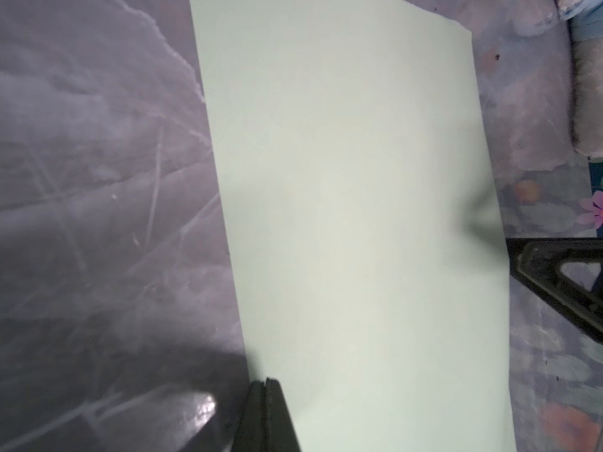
Q1. How far away does point (x=308, y=348) sit from the point where this was shot (centimetres)?
A1. 10.7 cm.

Q2. Find the distance between point (x=441, y=381) and point (x=308, y=348). (Unit: centimetres)
A2. 10.4 cm.

Q3. Between point (x=137, y=353) and point (x=132, y=174), how far is it (centimetres)?
A3. 4.7 cm.

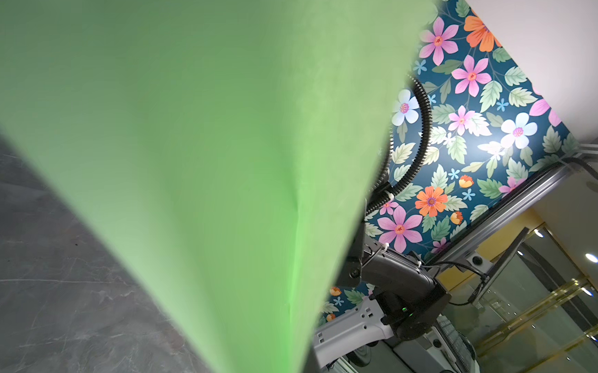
Q4. How far away does point (x=433, y=48) sit from the point where this was shot (centimetres)?
A4. 61.4 cm.

Q5. Find the distance between point (x=18, y=288) and point (x=460, y=57). (Unit: centimetres)
A5. 100.4 cm.

Q6. Between point (x=30, y=177) and point (x=501, y=93), how far is it (centimetres)?
A6. 111.9 cm.

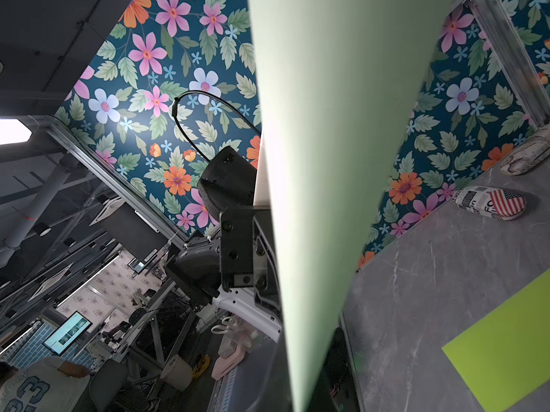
Q7. How far away does point (x=425, y=333) sit from the point where this was shot (centimetres)?
A7. 45.9 cm.

Q8. Find the distance between point (x=151, y=149) and point (x=425, y=333). (Unit: centimetres)
A8. 83.1 cm.

Q9. Between point (x=415, y=379) and point (x=461, y=159), how far is it (centimetres)?
A9. 58.7 cm.

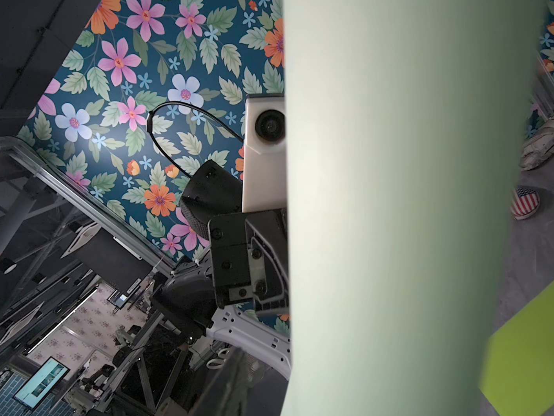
Q10. How far away does point (x=199, y=162) sit from the point where this was shot (centimetres)?
A10. 73.5 cm.

Q11. Find the distance between point (x=124, y=216) and point (x=115, y=35). (Unit: centimetres)
A11. 42.8 cm.

Q12. Between point (x=188, y=327) and point (x=127, y=68), how far is it (centimetres)?
A12. 59.3 cm.

